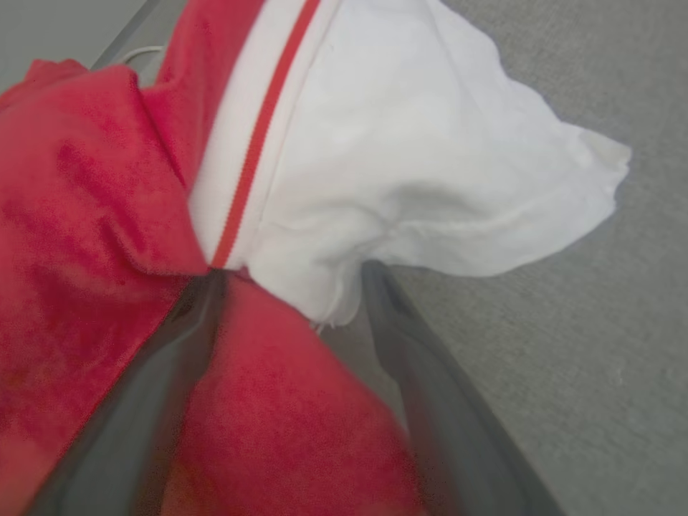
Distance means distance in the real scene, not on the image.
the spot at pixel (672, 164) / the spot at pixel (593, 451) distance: 12.0 cm
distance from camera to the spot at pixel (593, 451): 12.5 cm
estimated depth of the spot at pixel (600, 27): 17.0 cm
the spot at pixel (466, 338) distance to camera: 13.1 cm
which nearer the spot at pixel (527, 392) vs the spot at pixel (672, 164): the spot at pixel (527, 392)
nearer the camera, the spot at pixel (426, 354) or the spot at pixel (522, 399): the spot at pixel (426, 354)
